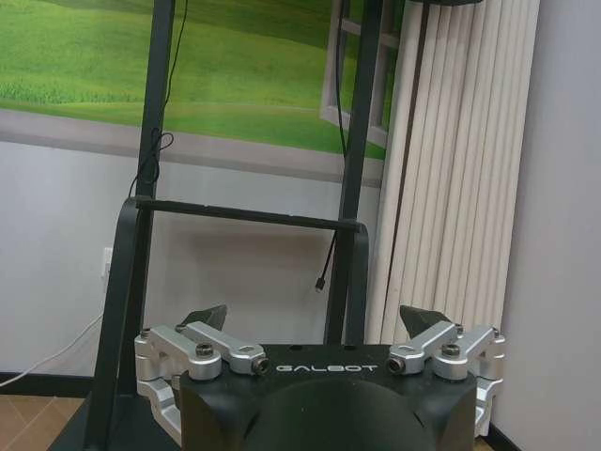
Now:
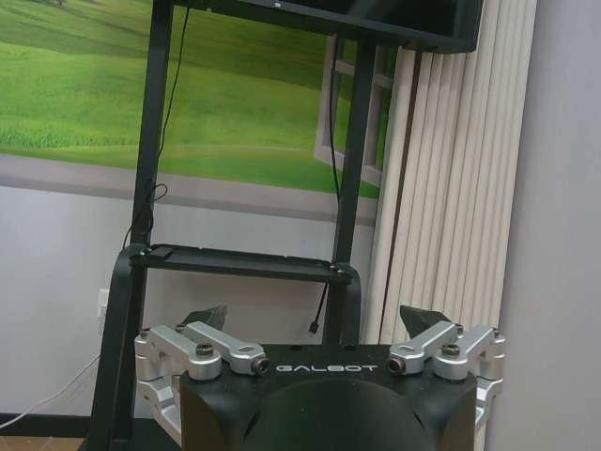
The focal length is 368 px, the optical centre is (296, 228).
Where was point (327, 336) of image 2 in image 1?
[333, 294]
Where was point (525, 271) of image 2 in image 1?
[533, 227]
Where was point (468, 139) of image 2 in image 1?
[475, 95]
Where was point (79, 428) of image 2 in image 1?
[84, 387]
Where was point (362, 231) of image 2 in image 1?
[368, 193]
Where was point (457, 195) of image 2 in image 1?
[465, 151]
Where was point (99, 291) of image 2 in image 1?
[103, 249]
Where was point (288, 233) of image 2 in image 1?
[294, 193]
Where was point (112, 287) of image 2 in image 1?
[117, 231]
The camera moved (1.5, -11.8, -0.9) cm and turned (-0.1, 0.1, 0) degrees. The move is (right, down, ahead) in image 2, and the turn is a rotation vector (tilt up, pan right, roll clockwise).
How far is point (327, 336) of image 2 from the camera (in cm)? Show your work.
In image 1: (333, 294)
Lens distortion: small
Corrected for the turn = (333, 294) rotated by (0.1, -0.1, 0) degrees = (332, 293)
Disparity in y = 293 - 336 = -43 px
Pixels from centre = 293 - 228 = 65 px
Depth = (focal length × move down - pixels from centre × move ahead) / disparity = (368 × (-11.8) - 65 × (-0.9)) / (-43) = (-4342.4 - (-58.5)) / (-43) = -4283.9 / (-43) = 99.6 cm
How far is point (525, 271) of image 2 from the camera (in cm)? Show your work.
In image 1: (533, 227)
Lens distortion: small
Corrected for the turn = (533, 227) rotated by (0.1, -0.1, 0) degrees = (532, 226)
Disparity in y = 226 - 271 = -45 px
Pixels from centre = 226 - 228 = -2 px
Depth = (focal length × move down - pixels from centre × move ahead) / disparity = (368 × (-11.8) - (-2) × (-0.9)) / (-45) = (-4342.4 - 1.8) / (-45) = -4344.2 / (-45) = 96.5 cm
